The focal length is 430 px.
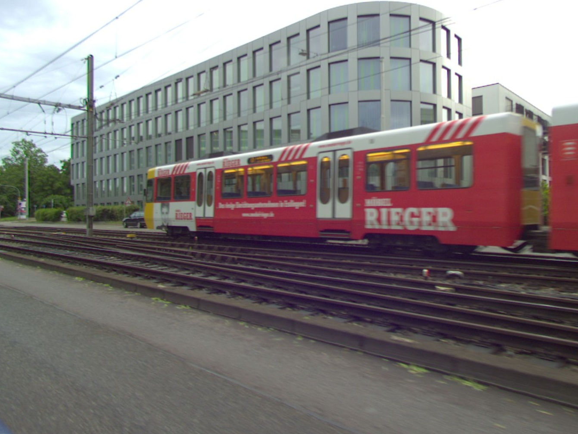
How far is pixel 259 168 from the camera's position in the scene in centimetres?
1888

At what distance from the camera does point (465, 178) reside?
10.8 meters

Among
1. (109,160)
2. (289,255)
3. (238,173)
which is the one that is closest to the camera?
(289,255)

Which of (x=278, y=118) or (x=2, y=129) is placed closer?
(x=2, y=129)

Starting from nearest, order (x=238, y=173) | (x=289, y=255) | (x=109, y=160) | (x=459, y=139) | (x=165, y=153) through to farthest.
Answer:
(x=459, y=139), (x=289, y=255), (x=238, y=173), (x=165, y=153), (x=109, y=160)

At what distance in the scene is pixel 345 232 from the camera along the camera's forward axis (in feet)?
41.9

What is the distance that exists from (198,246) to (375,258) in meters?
7.49

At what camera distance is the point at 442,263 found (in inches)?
401

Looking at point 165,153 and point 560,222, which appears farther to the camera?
point 165,153

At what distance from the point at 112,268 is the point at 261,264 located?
3.51m

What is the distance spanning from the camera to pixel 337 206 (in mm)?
12778

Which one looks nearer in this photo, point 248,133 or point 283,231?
point 283,231

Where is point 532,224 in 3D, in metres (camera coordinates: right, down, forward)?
(5.17, 0.17, 8.75)

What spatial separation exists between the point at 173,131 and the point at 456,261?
49207mm

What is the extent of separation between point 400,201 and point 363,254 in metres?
2.30

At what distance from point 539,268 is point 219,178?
12.2 metres

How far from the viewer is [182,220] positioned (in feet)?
64.0

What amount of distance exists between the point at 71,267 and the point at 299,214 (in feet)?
21.4

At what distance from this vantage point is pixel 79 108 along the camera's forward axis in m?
26.5

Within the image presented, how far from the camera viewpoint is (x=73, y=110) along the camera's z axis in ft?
86.8

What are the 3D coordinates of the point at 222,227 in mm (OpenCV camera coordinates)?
(-2704, 415, 18122)

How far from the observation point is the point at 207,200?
18090 mm

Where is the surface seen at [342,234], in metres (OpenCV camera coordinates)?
(1.61, 0.49, 12.72)
